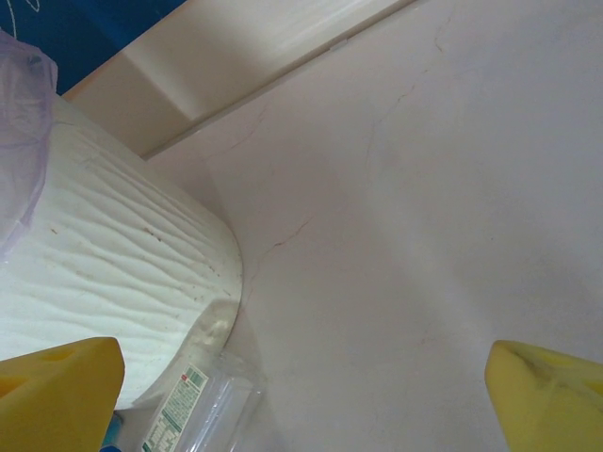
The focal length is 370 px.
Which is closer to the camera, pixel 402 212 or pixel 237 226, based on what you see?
pixel 402 212

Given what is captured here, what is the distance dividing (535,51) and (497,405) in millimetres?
333

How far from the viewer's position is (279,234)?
1.224ft

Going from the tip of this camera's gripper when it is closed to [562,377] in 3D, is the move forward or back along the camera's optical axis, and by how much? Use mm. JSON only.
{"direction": "back", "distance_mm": 23}

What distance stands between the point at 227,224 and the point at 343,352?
20.0cm

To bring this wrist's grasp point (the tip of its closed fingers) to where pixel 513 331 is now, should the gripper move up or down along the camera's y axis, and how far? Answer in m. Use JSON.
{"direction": "down", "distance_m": 0.035}

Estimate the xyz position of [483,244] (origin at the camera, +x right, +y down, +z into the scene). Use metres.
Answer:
(0.134, 0.013, 0.269)

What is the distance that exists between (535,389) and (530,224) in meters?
0.218

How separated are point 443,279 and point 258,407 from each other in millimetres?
181

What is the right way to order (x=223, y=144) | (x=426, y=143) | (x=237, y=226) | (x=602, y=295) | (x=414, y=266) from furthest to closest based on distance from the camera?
(x=223, y=144)
(x=237, y=226)
(x=426, y=143)
(x=414, y=266)
(x=602, y=295)

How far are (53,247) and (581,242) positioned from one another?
12.74 inches

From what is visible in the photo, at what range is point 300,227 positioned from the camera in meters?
0.363

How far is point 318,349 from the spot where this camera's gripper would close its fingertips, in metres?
0.216

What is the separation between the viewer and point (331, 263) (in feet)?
1.078

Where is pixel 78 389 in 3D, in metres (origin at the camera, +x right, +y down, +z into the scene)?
(-0.047, 0.035, 0.078)

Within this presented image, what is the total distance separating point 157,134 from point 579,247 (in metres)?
0.554

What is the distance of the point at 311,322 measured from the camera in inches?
12.33

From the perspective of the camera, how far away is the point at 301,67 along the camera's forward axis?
47.7 centimetres

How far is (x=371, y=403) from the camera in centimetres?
26.2

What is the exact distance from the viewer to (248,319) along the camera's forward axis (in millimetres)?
348

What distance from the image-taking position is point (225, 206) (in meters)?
0.432

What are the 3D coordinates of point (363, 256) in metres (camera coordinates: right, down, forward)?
(0.054, 0.026, 0.315)

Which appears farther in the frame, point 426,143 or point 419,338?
point 426,143

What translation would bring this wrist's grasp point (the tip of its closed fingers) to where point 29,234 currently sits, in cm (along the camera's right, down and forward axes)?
(-14.4, -2.9, 10.0)

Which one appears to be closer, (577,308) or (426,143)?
(577,308)

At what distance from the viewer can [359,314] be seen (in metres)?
0.295

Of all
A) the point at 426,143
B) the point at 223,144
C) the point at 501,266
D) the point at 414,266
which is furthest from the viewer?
the point at 223,144
